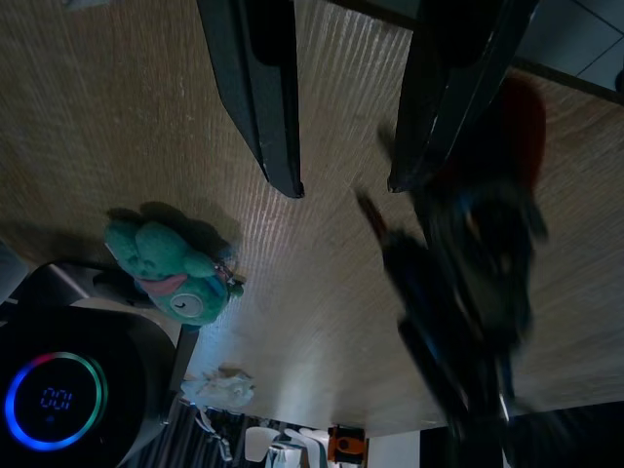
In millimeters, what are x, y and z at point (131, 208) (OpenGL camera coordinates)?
(-113, 21, -246)

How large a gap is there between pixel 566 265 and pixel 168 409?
303 mm

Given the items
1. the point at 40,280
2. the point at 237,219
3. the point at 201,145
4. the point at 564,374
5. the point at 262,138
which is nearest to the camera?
the point at 262,138

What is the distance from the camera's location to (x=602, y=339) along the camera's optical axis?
340mm

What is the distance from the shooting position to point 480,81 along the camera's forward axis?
6.8cm

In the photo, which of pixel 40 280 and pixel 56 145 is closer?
pixel 56 145

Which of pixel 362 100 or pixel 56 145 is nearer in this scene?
pixel 362 100

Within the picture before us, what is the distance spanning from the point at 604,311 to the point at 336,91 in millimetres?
275

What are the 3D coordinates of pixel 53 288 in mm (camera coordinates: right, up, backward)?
(-220, -40, -333)

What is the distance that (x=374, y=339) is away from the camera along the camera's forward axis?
407 millimetres

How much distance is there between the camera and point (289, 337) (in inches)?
17.29

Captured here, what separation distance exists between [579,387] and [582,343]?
0.165 meters

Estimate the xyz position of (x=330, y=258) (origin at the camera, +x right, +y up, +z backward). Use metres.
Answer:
(0.013, -0.012, -0.273)

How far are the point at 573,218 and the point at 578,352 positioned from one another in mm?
235

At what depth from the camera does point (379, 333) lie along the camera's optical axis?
39.1cm

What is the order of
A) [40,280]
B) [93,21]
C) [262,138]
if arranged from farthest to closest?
1. [40,280]
2. [93,21]
3. [262,138]

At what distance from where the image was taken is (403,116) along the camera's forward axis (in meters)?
0.098

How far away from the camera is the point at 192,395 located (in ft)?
2.633

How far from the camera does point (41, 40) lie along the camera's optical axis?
0.507 ft

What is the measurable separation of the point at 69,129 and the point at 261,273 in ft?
0.522

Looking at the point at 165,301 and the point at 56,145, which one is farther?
the point at 165,301

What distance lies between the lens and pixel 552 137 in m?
0.165

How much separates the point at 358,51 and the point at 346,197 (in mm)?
83
